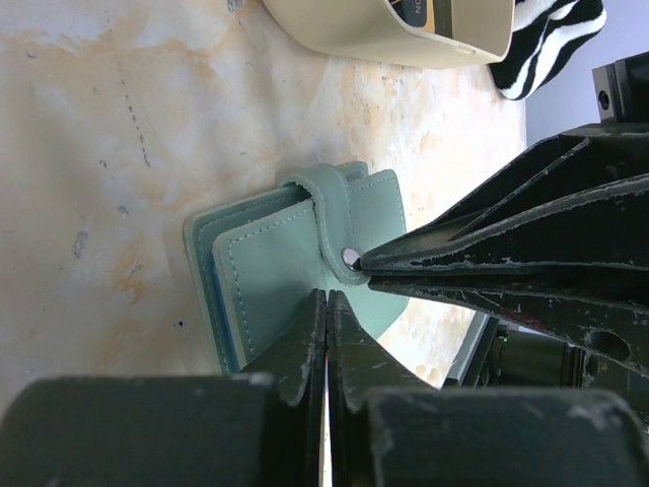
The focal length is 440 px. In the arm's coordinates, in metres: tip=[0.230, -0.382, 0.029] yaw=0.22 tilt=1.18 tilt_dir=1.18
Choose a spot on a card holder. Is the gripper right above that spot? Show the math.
Card holder: at (265, 274)
Going straight down, the gripper lands at: (326, 300)
Error right in the image ≈ -0.027 m
Error up in the image ≈ 0.010 m
Image right, in the arm's axes = (cos(yaw), sin(yaw)) = (cos(0.22), sin(0.22)) = (0.976, 0.218)
Image up, in the arm's axes = (-sin(yaw), cos(yaw)) = (-0.218, 0.976)
Move = error right × image right + error up × image up = -0.027 × (0.976, 0.218) + 0.010 × (-0.218, 0.976) = (-0.029, 0.004) m
New position = tip + move = (0.230, -0.382) + (-0.029, 0.004) = (0.201, -0.378) m
Distance to move = √((-0.029)² + 0.004²) = 0.029 m
Lined up (within 0.02 m)? 0.029 ≥ 0.02, so no
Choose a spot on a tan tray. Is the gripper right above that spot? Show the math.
Tan tray: at (366, 41)
Going straight down, the gripper lands at: (326, 300)
Error right in the image ≈ 0.003 m
Error up in the image ≈ 0.086 m
Image right, in the arm's axes = (cos(yaw), sin(yaw)) = (cos(0.22), sin(0.22)) = (0.976, 0.218)
Image up, in the arm's axes = (-sin(yaw), cos(yaw)) = (-0.218, 0.976)
Move = error right × image right + error up × image up = 0.003 × (0.976, 0.218) + 0.086 × (-0.218, 0.976) = (-0.016, 0.085) m
New position = tip + move = (0.230, -0.382) + (-0.016, 0.085) = (0.214, -0.297) m
Distance to move = √((-0.016)² + 0.085²) = 0.086 m
Lined up (within 0.02 m)? 0.086 ≥ 0.02, so no
